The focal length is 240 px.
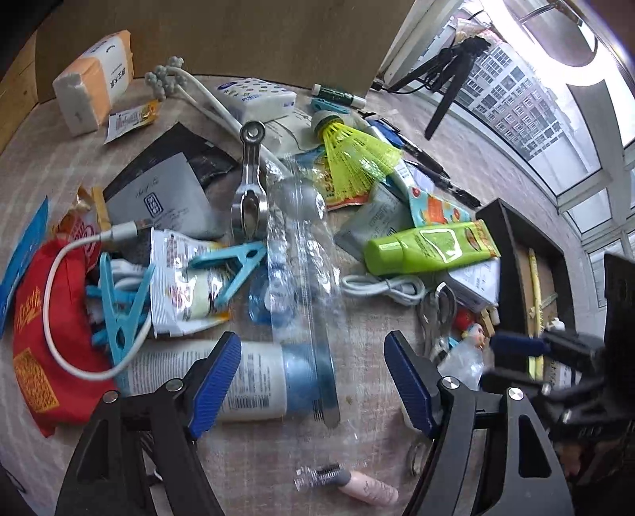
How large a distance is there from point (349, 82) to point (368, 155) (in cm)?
15.5

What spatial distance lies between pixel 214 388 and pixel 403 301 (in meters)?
0.149

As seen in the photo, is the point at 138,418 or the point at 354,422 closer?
the point at 138,418

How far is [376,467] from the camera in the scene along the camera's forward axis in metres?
0.142

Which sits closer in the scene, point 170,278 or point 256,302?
point 170,278

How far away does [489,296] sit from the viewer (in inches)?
7.27

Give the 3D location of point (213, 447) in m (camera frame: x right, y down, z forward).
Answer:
(-0.065, 0.114, 0.116)

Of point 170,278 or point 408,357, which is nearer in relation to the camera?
point 408,357

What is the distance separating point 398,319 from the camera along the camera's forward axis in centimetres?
18.7

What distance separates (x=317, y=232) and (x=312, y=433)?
13.9cm

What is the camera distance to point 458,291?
192 millimetres

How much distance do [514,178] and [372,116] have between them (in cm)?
46.5

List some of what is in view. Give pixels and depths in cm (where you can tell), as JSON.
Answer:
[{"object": "tissue pack", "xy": [93, 79]}, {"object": "shuttlecock", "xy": [357, 158], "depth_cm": 18.2}, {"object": "pouch", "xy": [43, 330]}, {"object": "clothes peg", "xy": [242, 272], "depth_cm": 13.7}, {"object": "bench", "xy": [357, 457], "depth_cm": 14.2}, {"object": "squeeze tube", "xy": [431, 248], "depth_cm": 18.0}]

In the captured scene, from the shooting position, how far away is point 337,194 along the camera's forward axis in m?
0.189

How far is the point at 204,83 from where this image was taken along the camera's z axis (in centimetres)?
20.5

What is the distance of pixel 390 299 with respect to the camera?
0.190m

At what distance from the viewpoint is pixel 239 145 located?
189 millimetres

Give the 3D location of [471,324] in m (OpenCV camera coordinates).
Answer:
(0.153, 0.053, 0.196)
